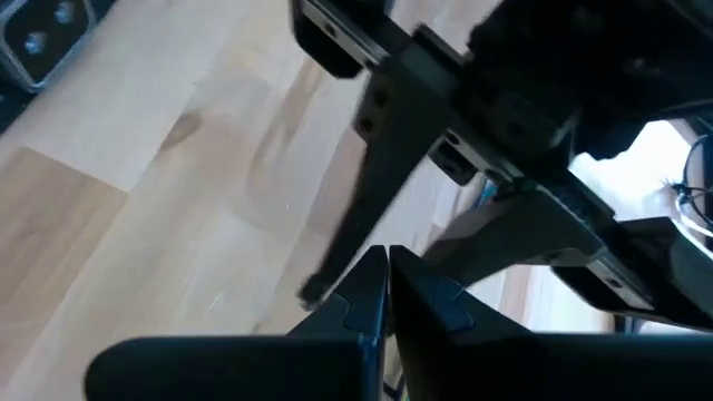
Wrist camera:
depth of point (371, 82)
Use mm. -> 118 mm or so.
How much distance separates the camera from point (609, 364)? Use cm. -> Depth: 3.5 cm.
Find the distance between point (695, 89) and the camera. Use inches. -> 3.4 in from the camera.
